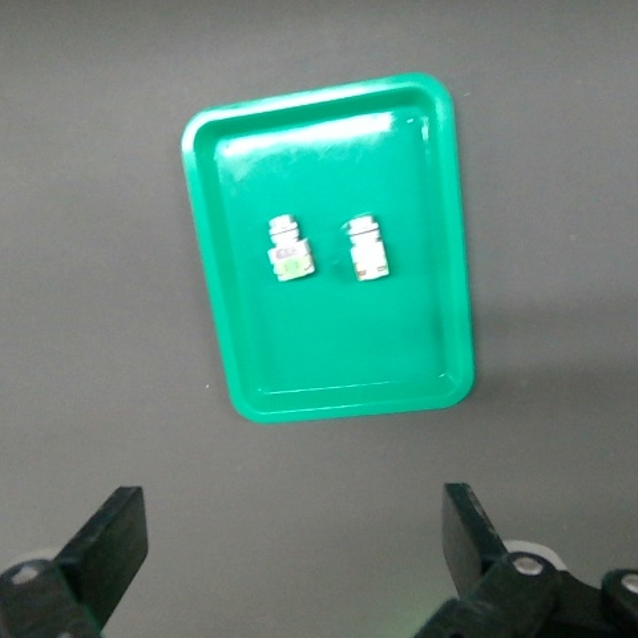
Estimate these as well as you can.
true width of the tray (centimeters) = 26.3
